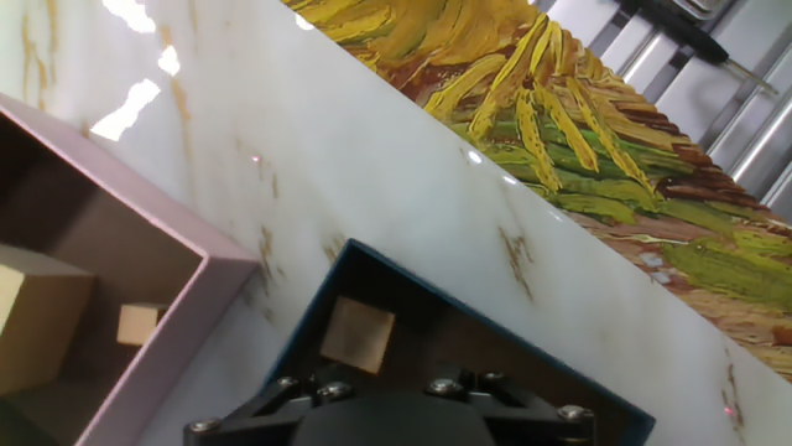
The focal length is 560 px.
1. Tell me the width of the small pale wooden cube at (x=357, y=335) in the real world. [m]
Around 0.031 m
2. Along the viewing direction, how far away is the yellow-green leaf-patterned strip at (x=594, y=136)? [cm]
Around 31.2 cm
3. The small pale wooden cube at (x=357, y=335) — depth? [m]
Around 0.284 m
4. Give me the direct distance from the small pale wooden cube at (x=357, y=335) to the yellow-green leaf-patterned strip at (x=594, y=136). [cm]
Around 16.9 cm
